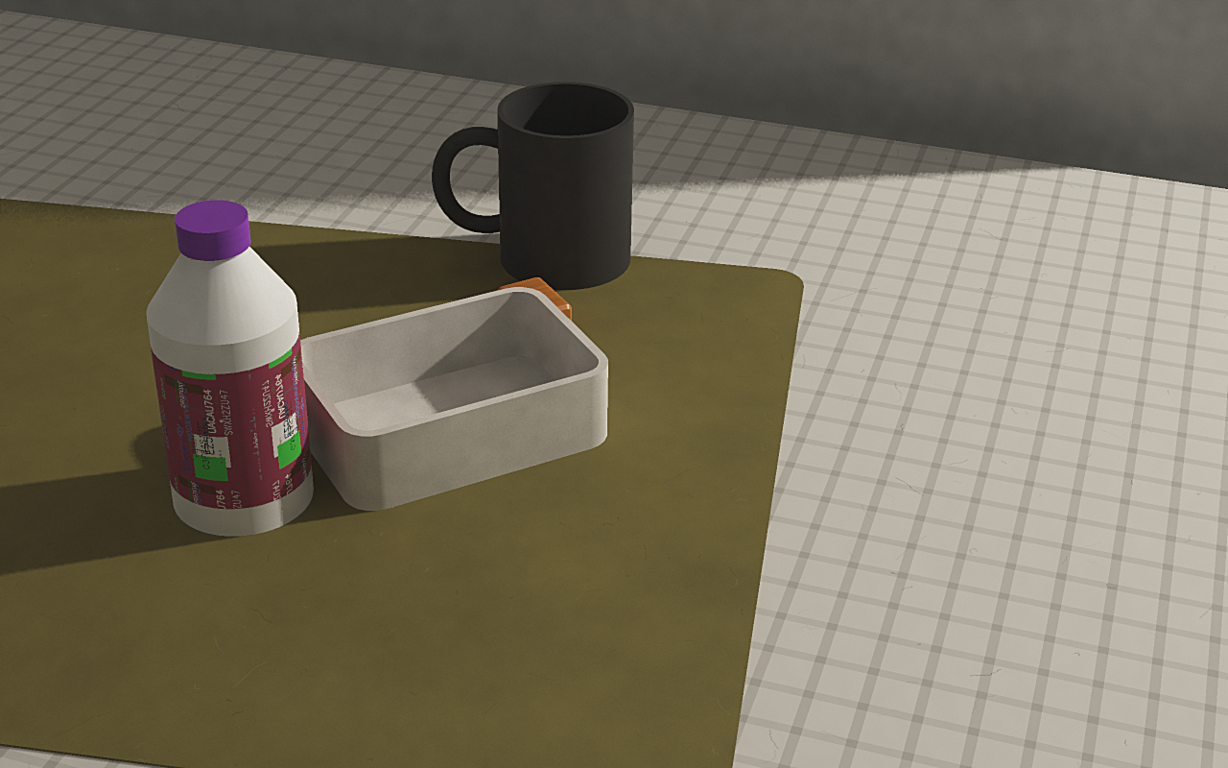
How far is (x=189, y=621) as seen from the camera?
758 millimetres

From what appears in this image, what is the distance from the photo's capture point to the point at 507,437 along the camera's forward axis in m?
0.840

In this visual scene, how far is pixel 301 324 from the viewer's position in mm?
963

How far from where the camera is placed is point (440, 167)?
3.249 ft

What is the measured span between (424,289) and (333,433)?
0.632ft

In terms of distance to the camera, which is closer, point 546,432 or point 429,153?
point 546,432

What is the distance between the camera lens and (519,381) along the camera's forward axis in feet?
2.995

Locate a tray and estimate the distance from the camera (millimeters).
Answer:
[445,377], 915 millimeters

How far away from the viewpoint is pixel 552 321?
35.41 inches

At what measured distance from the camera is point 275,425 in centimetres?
78.7

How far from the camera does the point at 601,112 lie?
3.318ft

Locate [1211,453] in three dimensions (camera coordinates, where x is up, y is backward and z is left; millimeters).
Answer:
(-34, -876, -288)

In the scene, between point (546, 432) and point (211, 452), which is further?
point (546, 432)

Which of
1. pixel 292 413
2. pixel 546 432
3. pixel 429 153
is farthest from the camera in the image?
pixel 429 153

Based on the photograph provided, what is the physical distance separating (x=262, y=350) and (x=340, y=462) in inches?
3.13

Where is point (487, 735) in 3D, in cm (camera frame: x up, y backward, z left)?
(-13.6, -70.4, 4.9)

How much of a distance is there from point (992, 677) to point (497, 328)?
0.316m

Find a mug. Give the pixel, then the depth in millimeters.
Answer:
[554,183], 963 millimeters

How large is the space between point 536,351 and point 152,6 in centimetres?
61.2
